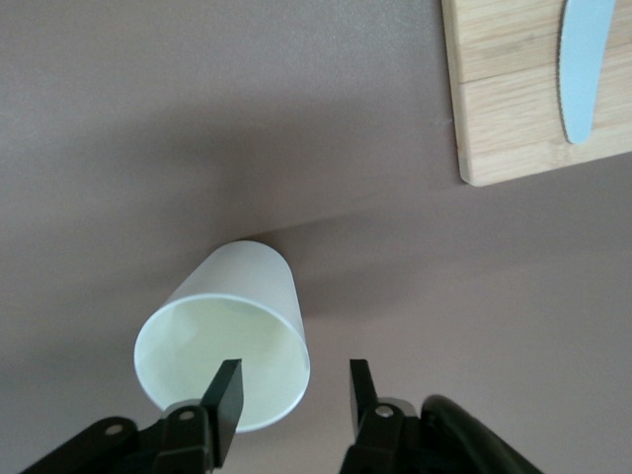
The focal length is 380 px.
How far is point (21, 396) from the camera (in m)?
0.264
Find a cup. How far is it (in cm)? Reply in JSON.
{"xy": [235, 310], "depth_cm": 23.8}
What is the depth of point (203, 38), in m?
0.188
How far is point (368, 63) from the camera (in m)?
0.195
